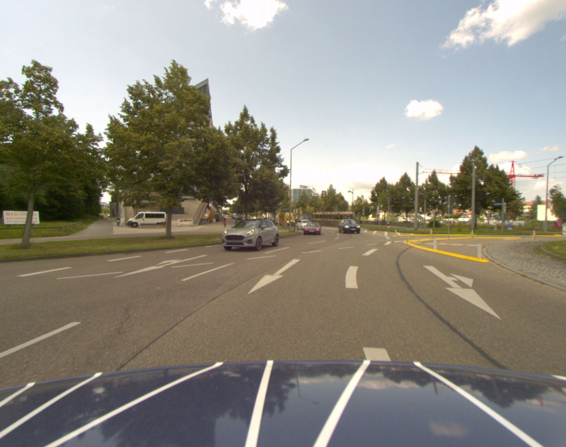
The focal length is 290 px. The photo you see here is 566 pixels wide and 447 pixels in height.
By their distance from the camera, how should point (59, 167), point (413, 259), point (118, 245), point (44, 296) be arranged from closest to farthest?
1. point (44, 296)
2. point (413, 259)
3. point (59, 167)
4. point (118, 245)

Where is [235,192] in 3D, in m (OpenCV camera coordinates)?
(-3.82, -2.44, 22.42)

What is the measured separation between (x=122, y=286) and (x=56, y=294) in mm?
1322

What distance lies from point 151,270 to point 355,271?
6.53 m

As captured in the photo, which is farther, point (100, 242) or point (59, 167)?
point (100, 242)

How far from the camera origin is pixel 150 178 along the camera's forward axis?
59.7ft

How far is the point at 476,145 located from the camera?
5340cm

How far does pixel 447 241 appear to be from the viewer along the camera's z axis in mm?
20733

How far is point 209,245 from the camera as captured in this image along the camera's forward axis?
1657cm

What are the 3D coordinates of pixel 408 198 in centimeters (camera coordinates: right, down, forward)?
(2965, -591, 6922)

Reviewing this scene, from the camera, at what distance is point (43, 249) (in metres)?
14.0

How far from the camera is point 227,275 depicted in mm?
8250

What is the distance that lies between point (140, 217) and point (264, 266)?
3333cm

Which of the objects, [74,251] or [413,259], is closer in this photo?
[413,259]

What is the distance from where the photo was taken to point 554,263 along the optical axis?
10.1 metres

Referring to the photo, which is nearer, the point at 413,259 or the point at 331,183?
the point at 413,259

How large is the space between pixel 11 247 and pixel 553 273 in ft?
73.6

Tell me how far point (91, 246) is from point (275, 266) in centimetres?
1201

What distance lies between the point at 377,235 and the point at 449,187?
32843 mm

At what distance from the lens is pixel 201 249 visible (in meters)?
15.1

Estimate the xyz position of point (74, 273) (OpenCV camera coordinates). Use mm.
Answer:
(-6336, 1525, 8398)

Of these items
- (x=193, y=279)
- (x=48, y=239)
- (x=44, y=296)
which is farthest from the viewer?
(x=48, y=239)

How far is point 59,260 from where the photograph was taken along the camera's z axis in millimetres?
10788
